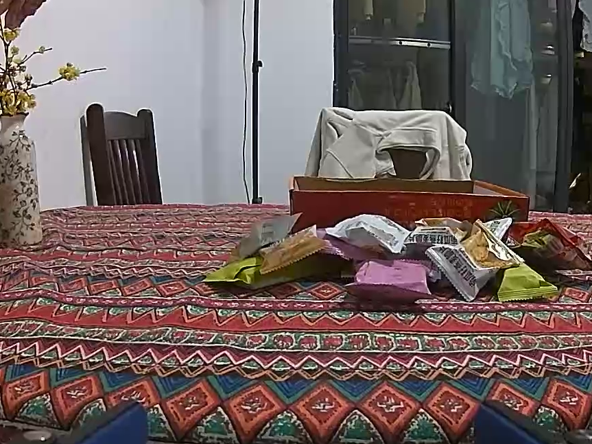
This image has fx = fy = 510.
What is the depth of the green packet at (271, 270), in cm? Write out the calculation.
Physical size ≈ 13.0 cm
Opposite edges: (209, 273), (343, 268)
Size in pixels = √((343 - 209)² + (273 - 268)²) = 134 px
Depth = focal length · physical size / size in pixels = 510 · 13.0 / 134 = 49.5 cm
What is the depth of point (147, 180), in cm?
138.6
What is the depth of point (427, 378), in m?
0.295
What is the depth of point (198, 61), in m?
2.017
